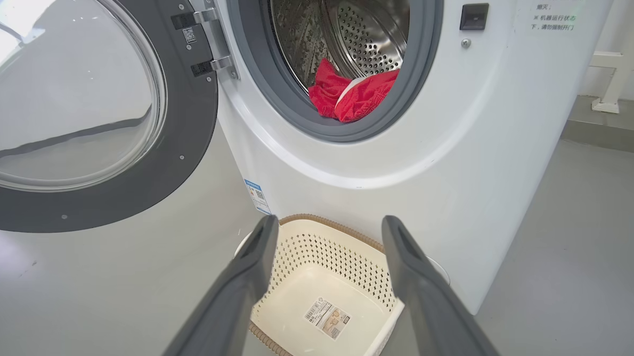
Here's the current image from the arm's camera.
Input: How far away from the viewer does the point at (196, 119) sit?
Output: Roughly 50 cm.
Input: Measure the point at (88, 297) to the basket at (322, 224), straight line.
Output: approx 65 cm
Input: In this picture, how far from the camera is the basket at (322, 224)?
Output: Depth: 54 cm.
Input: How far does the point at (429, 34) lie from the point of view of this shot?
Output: Roughly 28 cm.
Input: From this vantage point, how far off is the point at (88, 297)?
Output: Looks like 64 cm.
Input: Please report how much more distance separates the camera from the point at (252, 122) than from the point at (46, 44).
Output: That's about 19 cm.
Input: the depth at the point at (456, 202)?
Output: 34 cm or so.
